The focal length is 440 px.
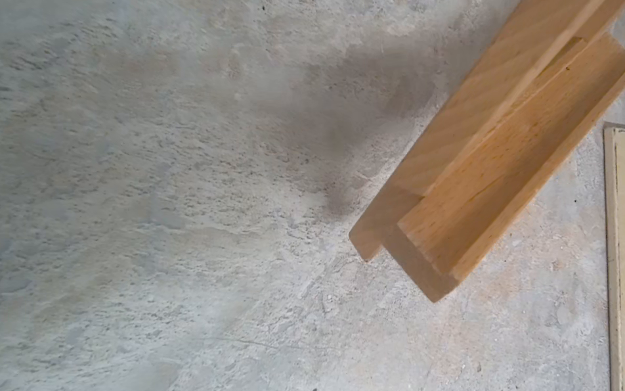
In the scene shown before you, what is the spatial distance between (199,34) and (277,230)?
0.248 ft

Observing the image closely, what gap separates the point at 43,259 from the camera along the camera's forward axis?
0.160 meters

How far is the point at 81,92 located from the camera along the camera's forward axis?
16.6cm

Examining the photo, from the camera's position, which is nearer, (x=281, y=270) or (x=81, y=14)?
(x=81, y=14)

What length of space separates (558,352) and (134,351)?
23.8 cm

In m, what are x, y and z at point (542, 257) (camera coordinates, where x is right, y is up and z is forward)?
(0.144, -0.037, 0.251)

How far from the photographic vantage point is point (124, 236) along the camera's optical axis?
0.553 ft

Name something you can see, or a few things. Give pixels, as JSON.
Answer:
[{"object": "ledge", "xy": [492, 164]}]

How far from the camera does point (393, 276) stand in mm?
209

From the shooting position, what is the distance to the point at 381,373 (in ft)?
0.669

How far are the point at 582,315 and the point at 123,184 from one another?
27.5 cm

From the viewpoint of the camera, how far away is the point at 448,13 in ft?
0.747

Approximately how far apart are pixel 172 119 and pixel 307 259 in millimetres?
72

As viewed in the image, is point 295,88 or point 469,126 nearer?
point 469,126

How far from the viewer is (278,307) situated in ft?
0.615

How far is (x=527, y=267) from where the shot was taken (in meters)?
0.246

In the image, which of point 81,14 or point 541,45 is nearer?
point 541,45

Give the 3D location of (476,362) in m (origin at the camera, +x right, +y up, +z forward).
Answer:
(0.091, -0.087, 0.227)
